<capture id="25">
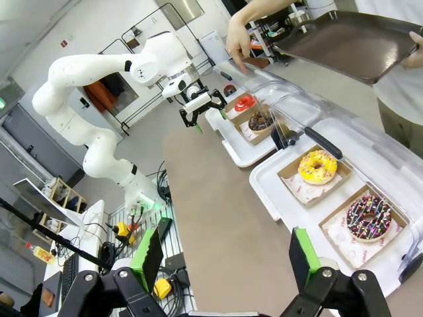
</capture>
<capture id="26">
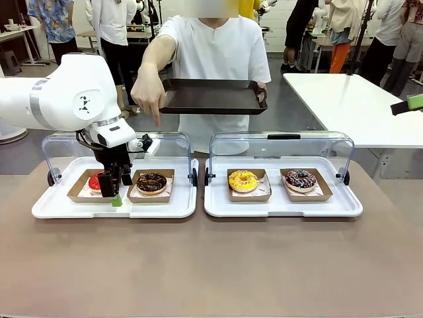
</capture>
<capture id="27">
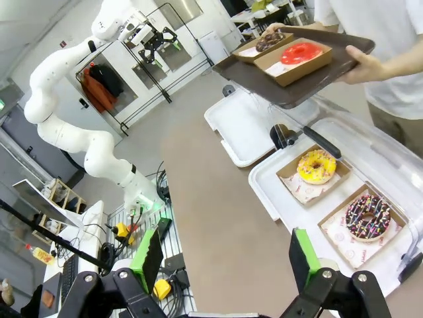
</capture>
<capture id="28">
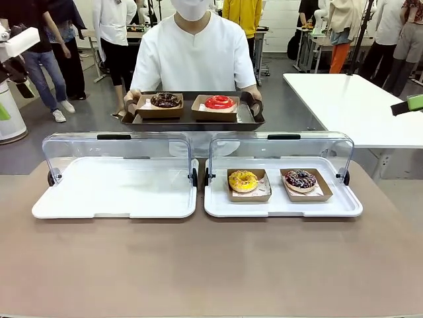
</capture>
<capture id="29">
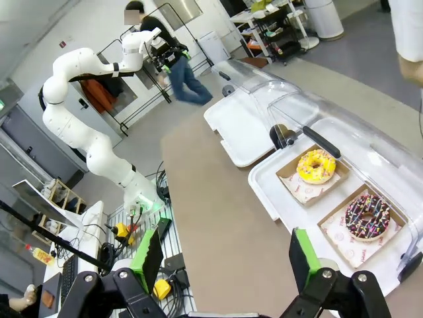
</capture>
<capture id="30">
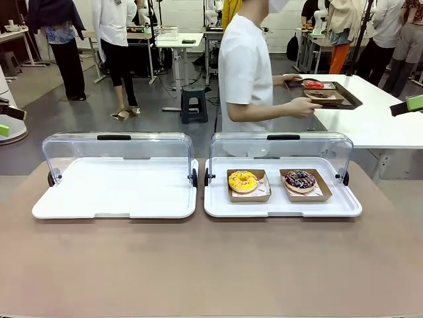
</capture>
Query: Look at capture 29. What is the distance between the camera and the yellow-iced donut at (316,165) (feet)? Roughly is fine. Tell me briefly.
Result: It's about 2 feet away.
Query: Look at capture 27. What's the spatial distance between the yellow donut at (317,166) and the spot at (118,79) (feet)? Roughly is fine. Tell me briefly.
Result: Straight line: 13 feet.
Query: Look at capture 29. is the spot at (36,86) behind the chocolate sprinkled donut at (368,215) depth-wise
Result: Yep
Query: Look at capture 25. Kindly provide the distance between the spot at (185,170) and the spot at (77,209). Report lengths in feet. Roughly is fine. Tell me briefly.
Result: 9 feet or so.
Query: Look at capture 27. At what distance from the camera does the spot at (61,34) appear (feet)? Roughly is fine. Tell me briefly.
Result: I'd estimate 10 feet.
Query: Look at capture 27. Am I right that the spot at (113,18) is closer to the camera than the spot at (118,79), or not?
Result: Yep
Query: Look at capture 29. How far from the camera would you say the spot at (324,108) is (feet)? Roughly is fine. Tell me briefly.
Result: Somewhere near 2 feet.
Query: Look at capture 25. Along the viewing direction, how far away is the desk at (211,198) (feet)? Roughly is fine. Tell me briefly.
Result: Close to 2 feet.
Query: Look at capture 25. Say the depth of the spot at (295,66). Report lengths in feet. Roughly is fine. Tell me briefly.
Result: Close to 9 feet.
